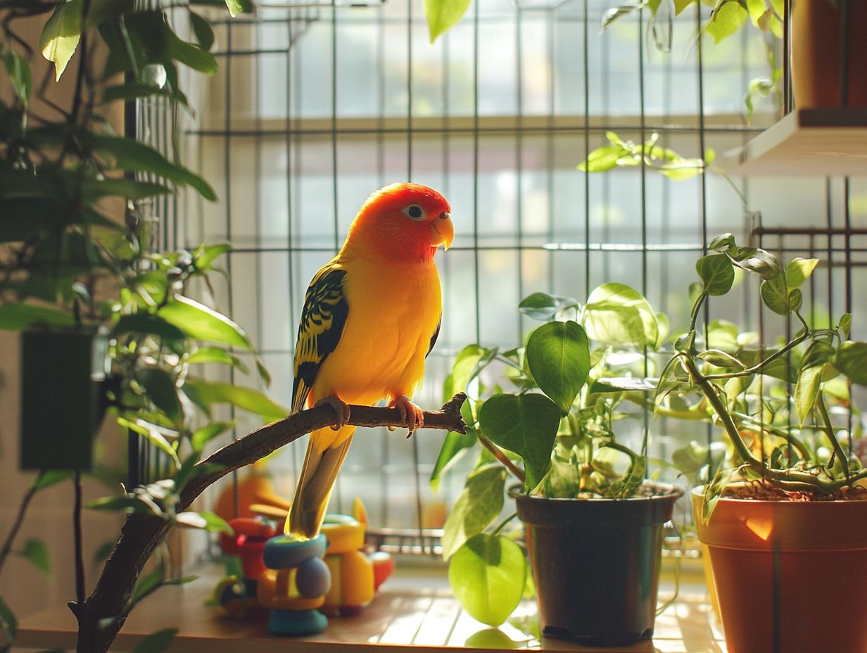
The parrot appears at a camera distance of 84.6 cm.
The potted plant @ (561, 473) appears at a camera distance of 85.7 cm.
The colorful plastic toy @ (299, 569) appears at a camera distance of 89.3 cm.
The black plastic pot @ (597, 563) appears at a camera distance of 83.9 cm.
The parrot is roughly 9.1 cm across.
For the colorful plastic toy @ (299, 569), the width is 13.2 cm.
The width of the black plastic pot @ (597, 563) is 9.9 cm.
Edge to edge, the potted plant @ (561, 473) spans 17.0 cm.
